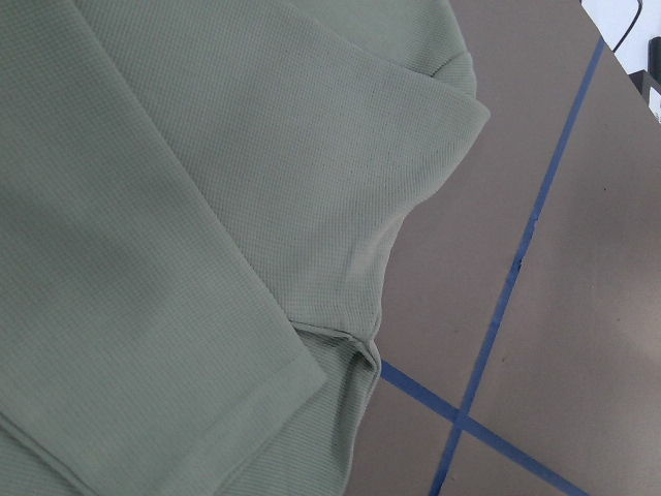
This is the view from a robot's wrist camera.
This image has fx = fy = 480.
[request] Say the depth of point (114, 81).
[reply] 228 mm
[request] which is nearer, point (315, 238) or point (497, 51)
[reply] point (315, 238)
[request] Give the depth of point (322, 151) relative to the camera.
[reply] 293 mm
